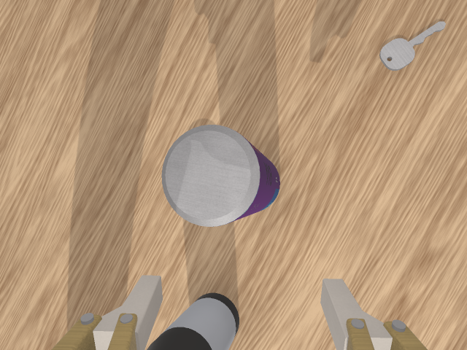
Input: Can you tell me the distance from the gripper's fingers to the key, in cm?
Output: approx. 24.1 cm
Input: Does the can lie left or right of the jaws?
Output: left
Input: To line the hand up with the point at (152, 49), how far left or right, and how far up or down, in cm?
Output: left 9.3 cm, up 12.2 cm
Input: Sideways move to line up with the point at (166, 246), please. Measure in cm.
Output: left 7.2 cm
